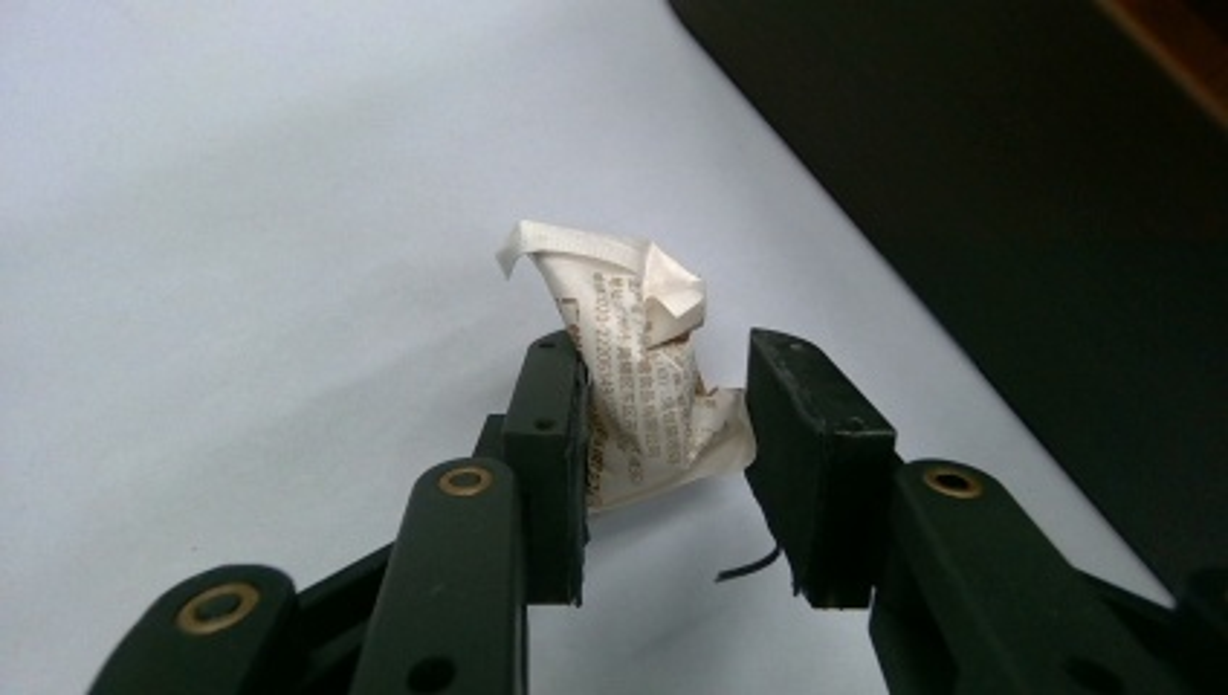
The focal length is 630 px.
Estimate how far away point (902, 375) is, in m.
0.131
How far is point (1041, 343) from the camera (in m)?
0.115
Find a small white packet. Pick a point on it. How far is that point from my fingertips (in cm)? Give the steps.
Where the fingertips would meet: pixel (667, 389), depth ≈ 11.4 cm
Small white packet: pixel (670, 427), depth ≈ 8.9 cm
Forward = object depth − fingertip depth = 8.9 − 11.4 = -2.5 cm
Right of the fingertips ≈ -0.2 cm
Down from the fingertips ≈ 0.4 cm
Straight-line distance = √(forward² + right² + down²) = √((-2.5)² + (-0.2)² + 0.4²) = 2.5 cm
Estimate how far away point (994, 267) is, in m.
0.115
